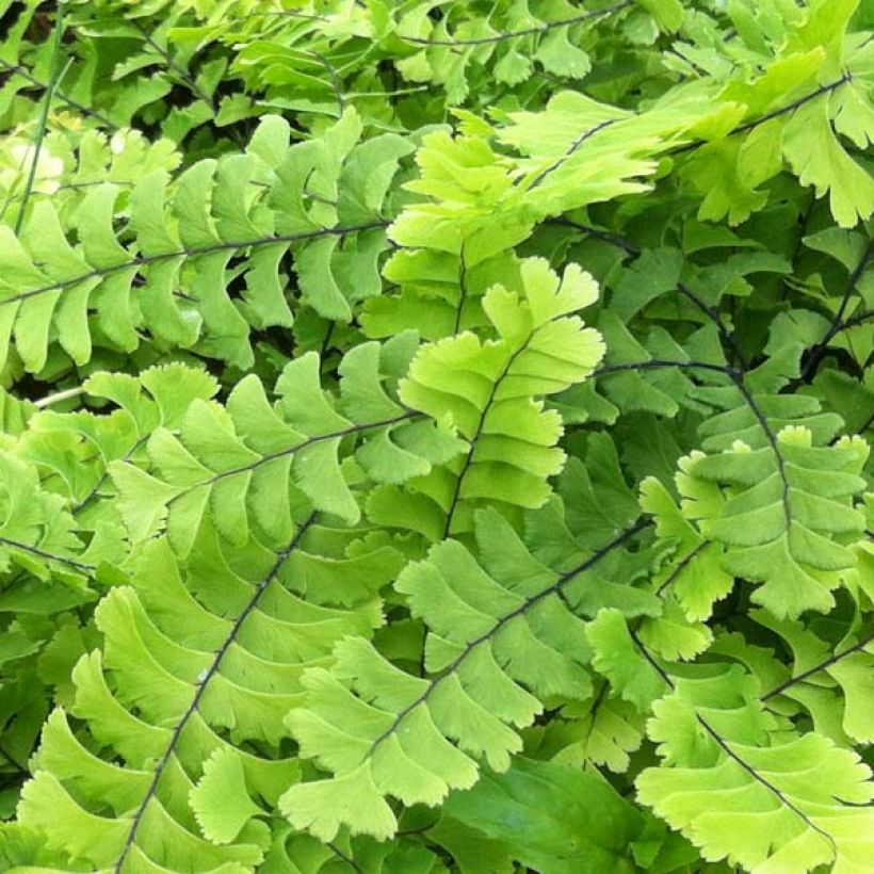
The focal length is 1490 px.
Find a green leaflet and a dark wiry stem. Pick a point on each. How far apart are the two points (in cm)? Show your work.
Green leaflet: pixel (463, 693), depth: about 24.8 cm
Dark wiry stem: pixel (505, 621), depth: about 25.9 cm
Difference in the image plane: about 1.3 cm
Depth difference = 25.9 - 24.8 = 1.1 cm
Total distance = sqrt(difference in the image plane^2 + depth difference^2) = sqrt(1.3^2 + 1.1^2) = 1.7 cm
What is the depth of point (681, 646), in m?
0.259
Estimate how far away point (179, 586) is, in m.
0.263
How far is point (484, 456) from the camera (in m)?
0.264
